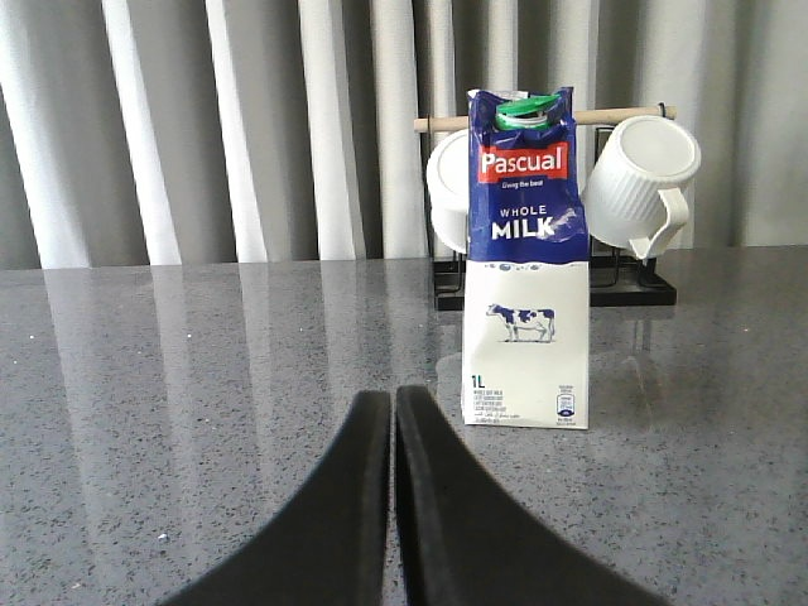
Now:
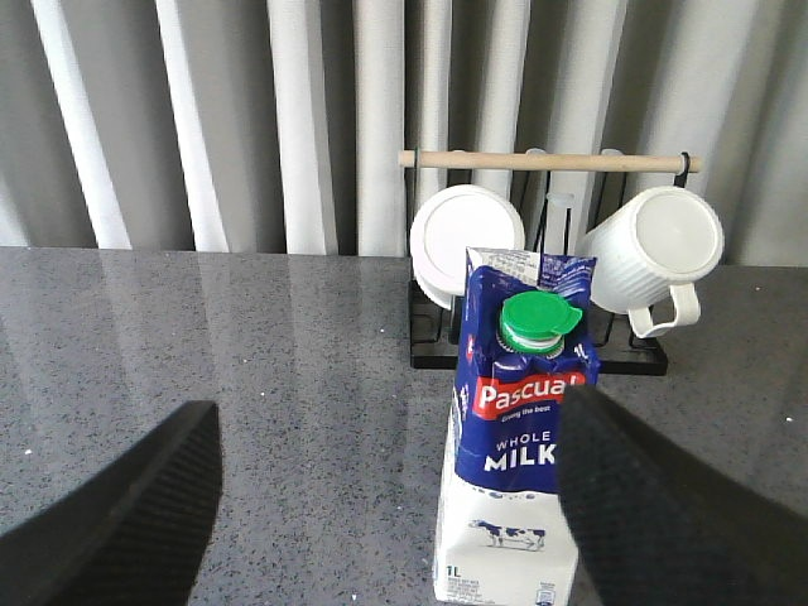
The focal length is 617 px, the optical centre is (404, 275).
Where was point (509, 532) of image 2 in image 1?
[522, 316]
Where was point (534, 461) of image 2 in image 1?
[535, 234]
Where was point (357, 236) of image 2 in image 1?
[383, 241]
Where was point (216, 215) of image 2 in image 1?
[257, 224]
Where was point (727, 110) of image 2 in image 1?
[701, 99]
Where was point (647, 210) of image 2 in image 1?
[629, 131]
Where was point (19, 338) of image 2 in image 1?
[83, 312]
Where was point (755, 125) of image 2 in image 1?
[730, 117]
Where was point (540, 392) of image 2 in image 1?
[533, 166]
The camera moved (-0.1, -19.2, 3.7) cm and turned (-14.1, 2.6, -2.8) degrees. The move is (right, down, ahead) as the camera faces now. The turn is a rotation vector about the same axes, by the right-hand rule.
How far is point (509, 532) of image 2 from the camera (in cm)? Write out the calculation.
Same point in image 1: (522, 316)
Lens distortion: small
Corrected for the turn = (522, 316) rotated by (14.1, -2.6, 2.8) degrees = (496, 168)
Parallax in y = 168 − 532 = -364 px
Pixels from centre = 168 − 275 = -107 px
Depth = (focal length × move down − pixels from centre × move ahead) ÷ parallax = (617 × (-19.2) − (-107) × 3.7) ÷ (-364) = (-11846.4 − (-395.9)) ÷ (-364) = -11450.5 ÷ (-364) = 31.5 cm
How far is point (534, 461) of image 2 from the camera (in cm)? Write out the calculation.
Same point in image 1: (535, 234)
Lens distortion: small
Corrected for the turn = (535, 234) rotated by (14.1, -2.6, 2.8) degrees = (517, 83)
Parallax in y = 83 − 461 = -378 px
Pixels from centre = 83 − 275 = -192 px
Depth = (focal length × move down − pixels from centre × move ahead) ÷ parallax = (617 × (-19.2) − (-192) × 3.7) ÷ (-378) = (-11846.4 − (-710.4)) ÷ (-378) = -11136 ÷ (-378) = 29.5 cm
